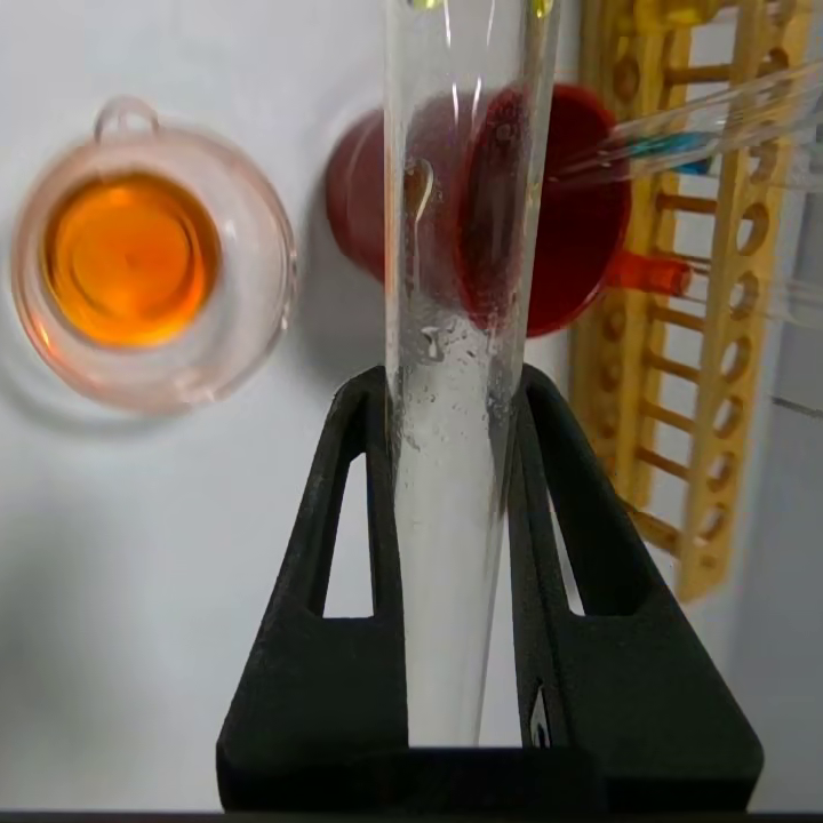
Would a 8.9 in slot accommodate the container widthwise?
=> yes
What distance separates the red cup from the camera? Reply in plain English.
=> Depth: 11.0 in.
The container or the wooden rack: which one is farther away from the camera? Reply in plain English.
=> It would be the wooden rack.
